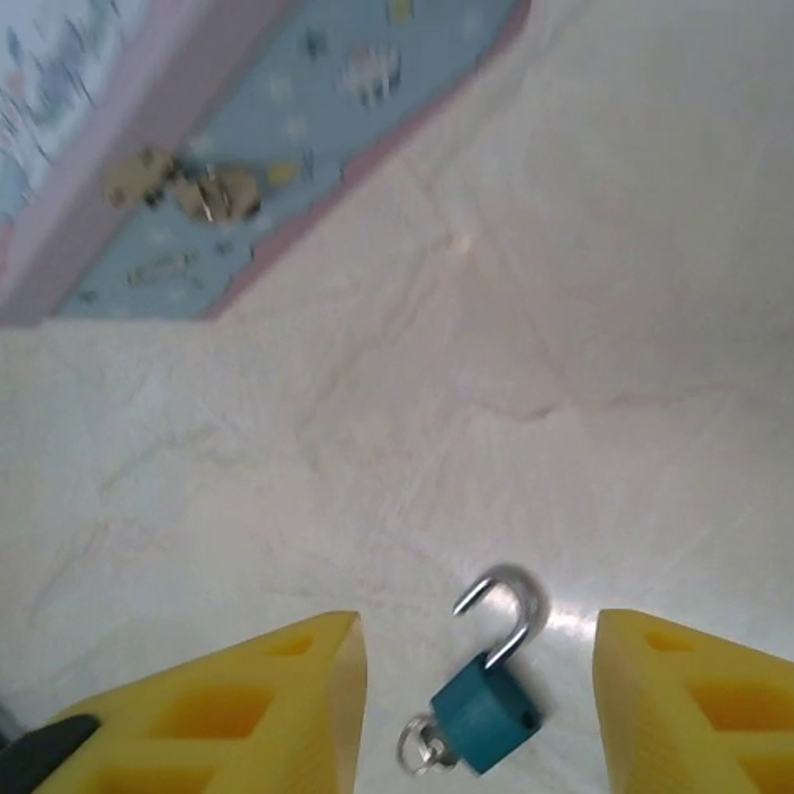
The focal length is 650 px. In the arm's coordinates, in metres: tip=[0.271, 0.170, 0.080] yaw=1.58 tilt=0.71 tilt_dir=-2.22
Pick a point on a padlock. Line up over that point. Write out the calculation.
Padlock: at (483, 707)
Going straight down, the gripper lands at: (650, 533)
Offset right in the picture ≈ -0.041 m
Offset up in the picture ≈ -0.050 m
Picture right, in the arm's axes = (cos(yaw), sin(yaw)) = (cos(1.58), sin(1.58)) = (-0.009, 1.000)
Picture up, in the arm's axes = (-sin(yaw), cos(yaw)) = (-1.000, -0.009)
Move = offset right · picture right + offset up · picture up = -0.041 · (-0.009, 1.000) + (-0.050) · (-1.000, -0.009) = (0.050, -0.041) m
New position = tip + move = (0.271, 0.170) + (0.050, -0.041) = (0.321, 0.129) m
Length of the move = √(0.050² + (-0.041)²) = 0.065 m
Lined up already (within 0.02 m)? 0.065 ≥ 0.02, so no
